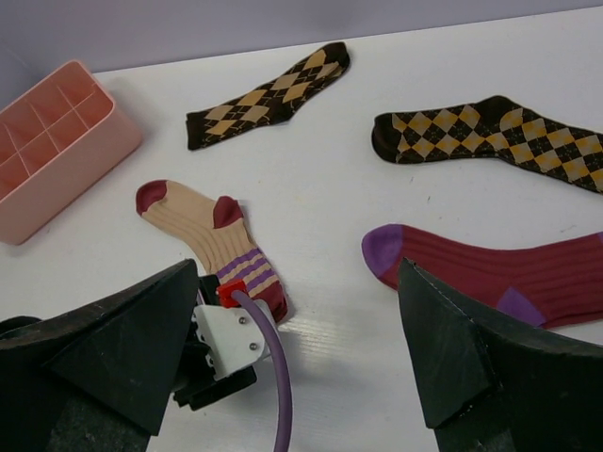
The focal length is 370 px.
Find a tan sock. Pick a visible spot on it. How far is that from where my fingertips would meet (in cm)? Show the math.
Where the fingertips would meet: pixel (295, 270), depth: about 14.9 cm
Tan sock: pixel (210, 225), depth: about 52.4 cm
Ahead = object depth - fingertip depth = 52.4 - 14.9 = 37.5 cm
Right of the fingertips: about -13.4 cm
Down from the fingertips: about -1.7 cm
Straight-line distance = sqrt(ahead^2 + right^2 + down^2) = sqrt(37.5^2 + (-13.4)^2 + (-1.7)^2) = 39.9 cm
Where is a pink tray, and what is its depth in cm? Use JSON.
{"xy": [66, 132], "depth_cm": 64.8}
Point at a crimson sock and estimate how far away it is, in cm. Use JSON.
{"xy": [547, 286], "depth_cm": 37.1}
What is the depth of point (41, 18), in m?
0.714
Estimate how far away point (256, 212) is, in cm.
52.2
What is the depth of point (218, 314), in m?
0.276
